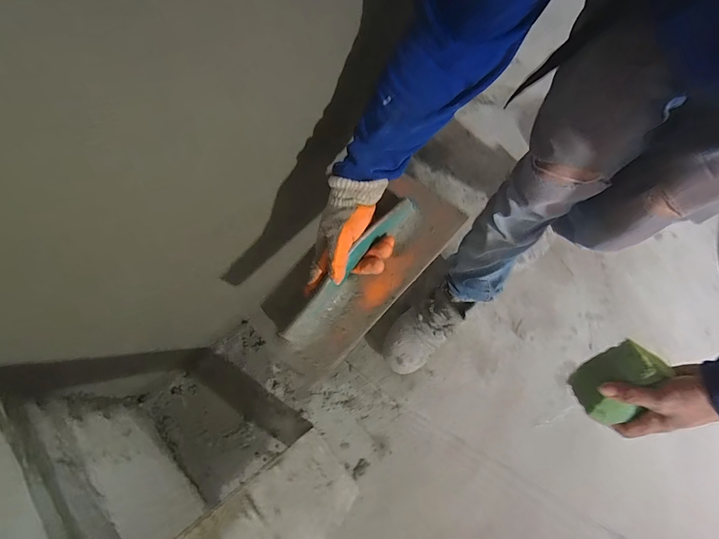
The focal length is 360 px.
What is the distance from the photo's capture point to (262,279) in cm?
76.3

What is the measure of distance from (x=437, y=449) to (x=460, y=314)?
300mm

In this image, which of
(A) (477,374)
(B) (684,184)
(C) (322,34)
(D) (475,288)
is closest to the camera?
(C) (322,34)

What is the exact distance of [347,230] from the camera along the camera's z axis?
44.7 cm

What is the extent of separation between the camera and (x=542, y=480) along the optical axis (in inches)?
29.75

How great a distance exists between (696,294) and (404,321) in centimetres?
78.6

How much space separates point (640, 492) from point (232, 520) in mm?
838

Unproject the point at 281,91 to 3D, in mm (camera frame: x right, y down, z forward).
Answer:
(-100, -229, 459)

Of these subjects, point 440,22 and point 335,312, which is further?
point 335,312

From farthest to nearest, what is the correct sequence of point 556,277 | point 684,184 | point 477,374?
point 556,277
point 477,374
point 684,184

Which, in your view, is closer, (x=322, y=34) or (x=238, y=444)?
(x=322, y=34)

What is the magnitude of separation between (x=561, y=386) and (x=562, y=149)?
59.1cm

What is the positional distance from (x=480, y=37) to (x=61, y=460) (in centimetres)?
70.4

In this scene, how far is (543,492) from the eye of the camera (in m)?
0.755

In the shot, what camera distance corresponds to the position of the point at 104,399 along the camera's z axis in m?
0.640

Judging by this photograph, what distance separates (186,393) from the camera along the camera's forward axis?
2.590 ft

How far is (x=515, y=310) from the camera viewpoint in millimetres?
894

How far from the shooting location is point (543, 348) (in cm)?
86.0

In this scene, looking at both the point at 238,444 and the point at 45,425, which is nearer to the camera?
the point at 45,425

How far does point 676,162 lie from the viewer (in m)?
0.451

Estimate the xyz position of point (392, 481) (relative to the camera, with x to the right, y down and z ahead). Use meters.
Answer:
(0.069, 0.442, 0.746)

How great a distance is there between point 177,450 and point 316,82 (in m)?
0.761

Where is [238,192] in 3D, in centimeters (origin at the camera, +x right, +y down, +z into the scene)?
(-18.2, -11.6, 53.7)
